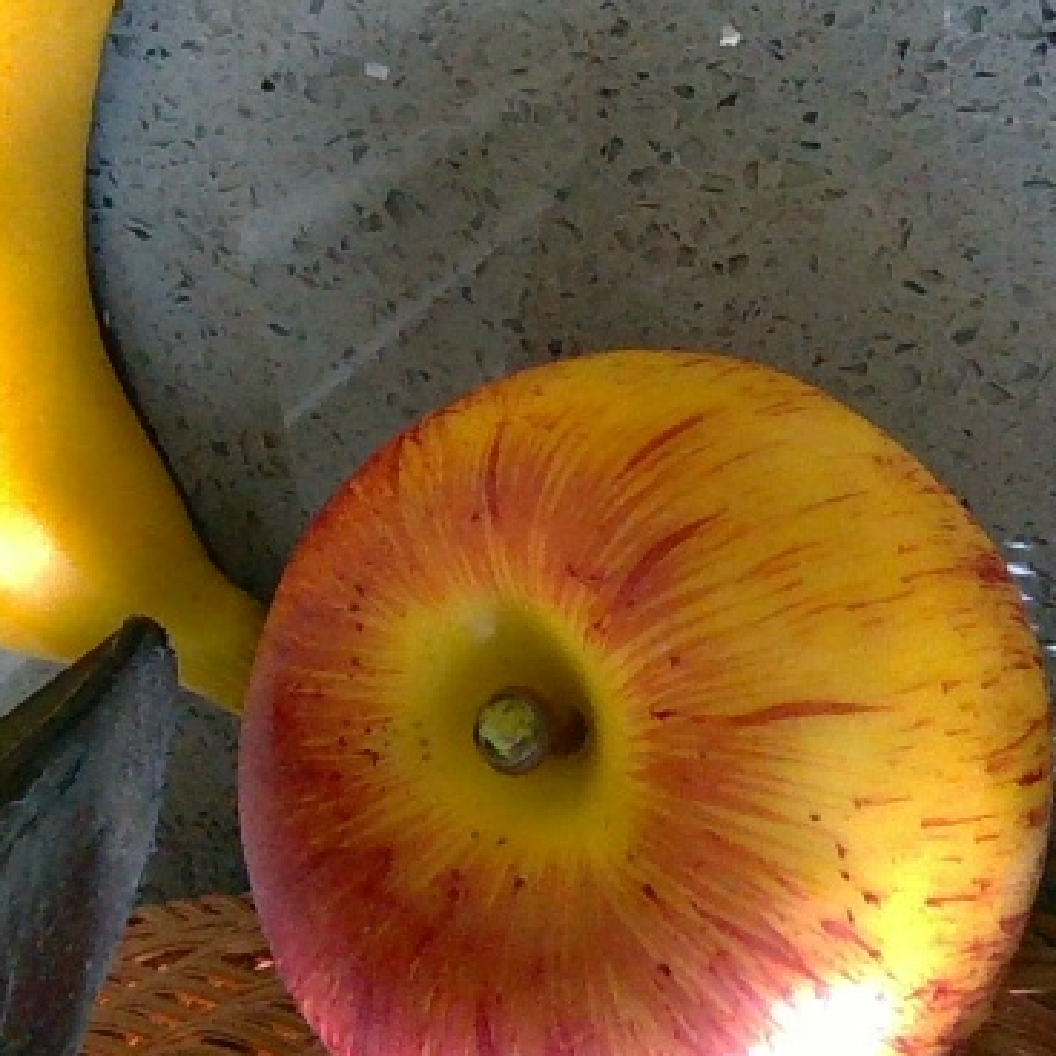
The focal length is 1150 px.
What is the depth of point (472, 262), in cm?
14.1
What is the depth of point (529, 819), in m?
0.090
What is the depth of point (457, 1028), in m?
0.085
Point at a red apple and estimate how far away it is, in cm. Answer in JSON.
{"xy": [649, 761], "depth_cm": 8.4}
